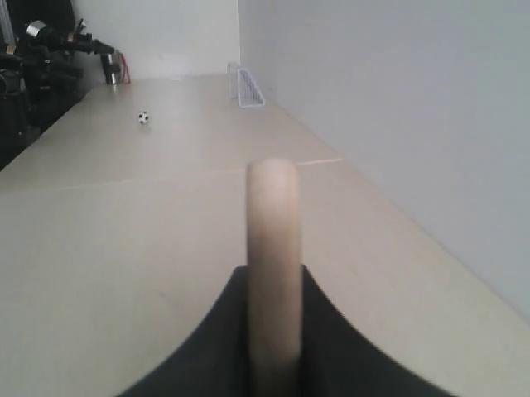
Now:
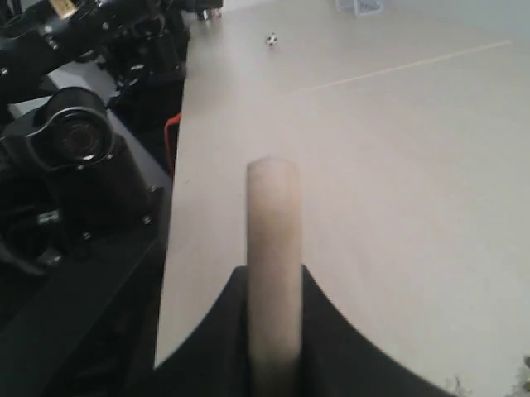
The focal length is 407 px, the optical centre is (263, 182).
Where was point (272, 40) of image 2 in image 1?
[142, 119]
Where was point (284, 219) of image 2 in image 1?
moved
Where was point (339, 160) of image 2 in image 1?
[83, 274]
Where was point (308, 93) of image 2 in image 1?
[127, 183]
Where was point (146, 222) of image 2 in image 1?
out of view
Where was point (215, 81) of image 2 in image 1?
[55, 153]
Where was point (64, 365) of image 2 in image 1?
out of view
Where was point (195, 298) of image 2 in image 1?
out of view
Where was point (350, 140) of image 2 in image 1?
[116, 248]
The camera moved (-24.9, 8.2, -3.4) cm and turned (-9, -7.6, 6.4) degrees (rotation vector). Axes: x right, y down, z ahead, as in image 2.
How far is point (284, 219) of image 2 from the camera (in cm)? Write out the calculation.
In image 1: it moved, so can't triangulate
Depth ≈ 7.7 cm
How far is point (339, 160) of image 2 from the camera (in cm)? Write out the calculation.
In image 1: (83, 274)
Lens distortion: small
With the camera's turn undone = (83, 274) rotated by (9, 7.6, -6.4) degrees = (155, 221)
Parallax in x = 155 - 339 = -184 px
Pixels from centre = 155 - 263 = -108 px
Depth = (focal length * move right - pixels from centre * move ahead) / parallax = (407 * (-24.9) - (-108) * (-3.4)) / (-184) = (-10134.3 - 367.2) / (-184) = -10501.5 / (-184) = 57.1 cm
